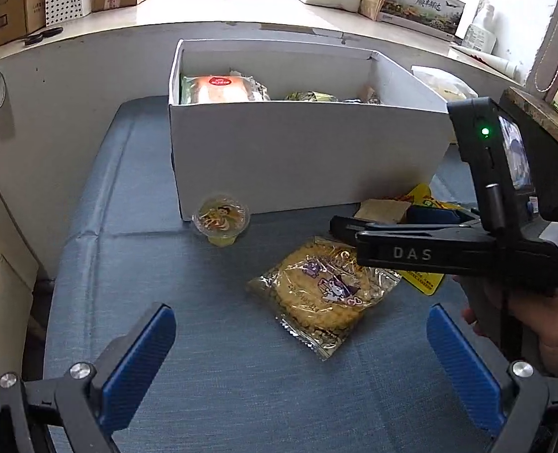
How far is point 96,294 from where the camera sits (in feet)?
0.715

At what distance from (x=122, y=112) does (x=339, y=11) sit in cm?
62.3

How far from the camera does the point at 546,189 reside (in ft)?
3.083

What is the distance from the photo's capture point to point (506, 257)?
0.127m

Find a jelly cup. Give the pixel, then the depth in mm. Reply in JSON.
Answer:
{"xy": [220, 219], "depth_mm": 251}

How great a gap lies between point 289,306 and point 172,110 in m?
0.164

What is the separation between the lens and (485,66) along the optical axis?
56.4cm

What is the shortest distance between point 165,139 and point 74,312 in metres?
0.249

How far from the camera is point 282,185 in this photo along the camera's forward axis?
27.9 centimetres

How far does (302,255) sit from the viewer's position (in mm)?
247

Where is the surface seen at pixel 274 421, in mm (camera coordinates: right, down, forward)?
(-6, 131, 174)

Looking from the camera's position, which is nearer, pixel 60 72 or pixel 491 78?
pixel 60 72

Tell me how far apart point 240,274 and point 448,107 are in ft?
0.651

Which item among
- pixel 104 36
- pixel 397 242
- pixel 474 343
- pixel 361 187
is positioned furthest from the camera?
pixel 104 36

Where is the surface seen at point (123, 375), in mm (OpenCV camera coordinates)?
(-45, 43, 72)

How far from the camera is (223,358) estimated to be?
7.92 inches

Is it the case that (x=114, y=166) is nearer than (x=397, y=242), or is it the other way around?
(x=397, y=242)

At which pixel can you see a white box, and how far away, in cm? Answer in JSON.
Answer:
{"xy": [305, 151], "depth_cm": 25.4}

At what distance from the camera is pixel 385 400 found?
18.8cm
